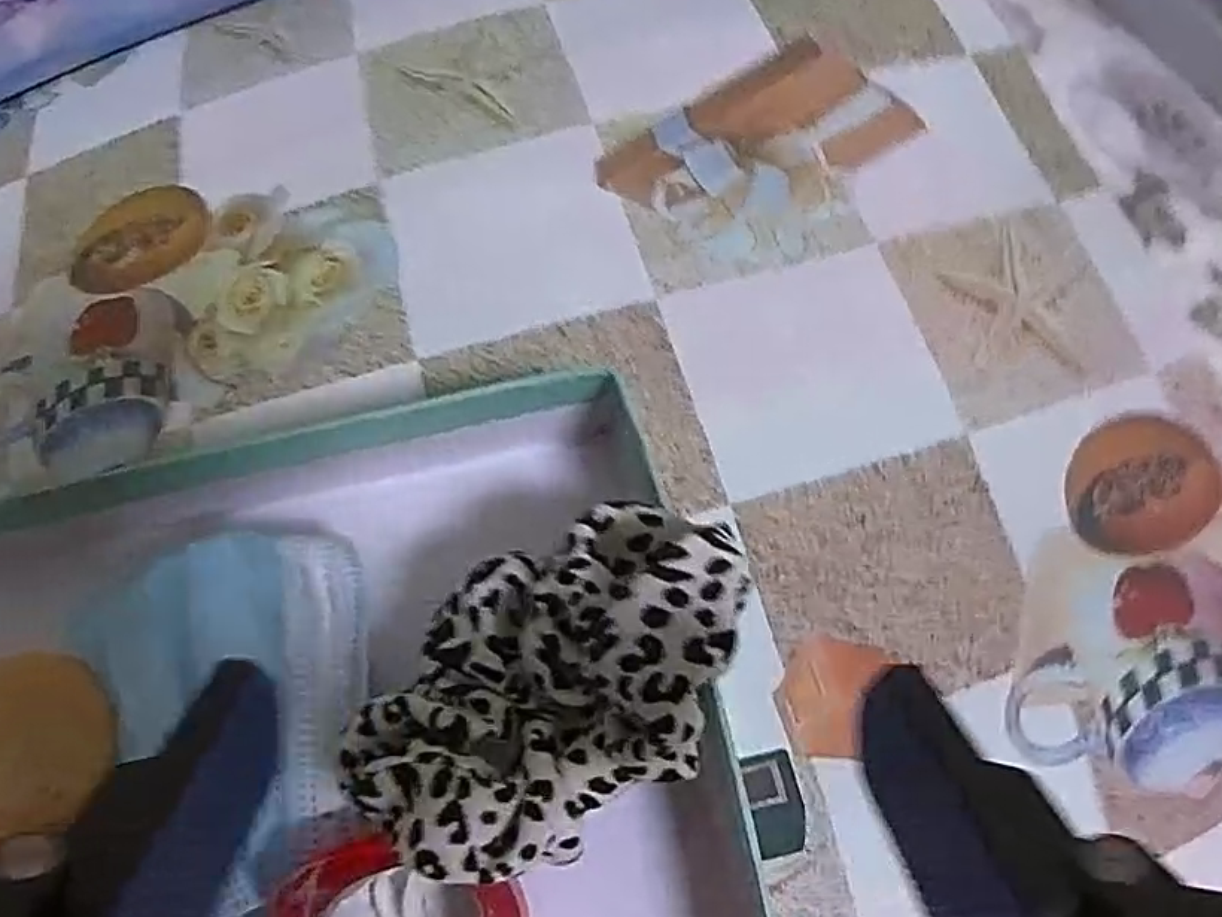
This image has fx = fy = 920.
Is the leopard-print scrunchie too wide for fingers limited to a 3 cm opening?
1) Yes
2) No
1
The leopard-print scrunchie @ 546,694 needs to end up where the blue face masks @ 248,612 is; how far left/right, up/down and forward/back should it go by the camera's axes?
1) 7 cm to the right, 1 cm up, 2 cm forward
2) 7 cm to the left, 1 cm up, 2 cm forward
2
